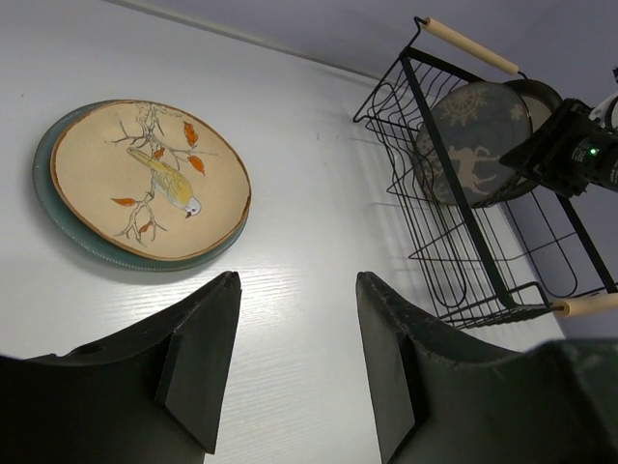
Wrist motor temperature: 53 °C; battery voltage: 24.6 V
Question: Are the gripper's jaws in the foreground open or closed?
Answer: Open

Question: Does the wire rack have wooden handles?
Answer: Yes, the wire rack has light wooden handles.

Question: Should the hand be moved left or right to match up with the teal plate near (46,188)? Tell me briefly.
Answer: Left!

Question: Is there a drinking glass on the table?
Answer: No, there is no drinking glass on the table.

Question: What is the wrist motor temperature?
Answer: The wrist motor temperature is 53 °C.

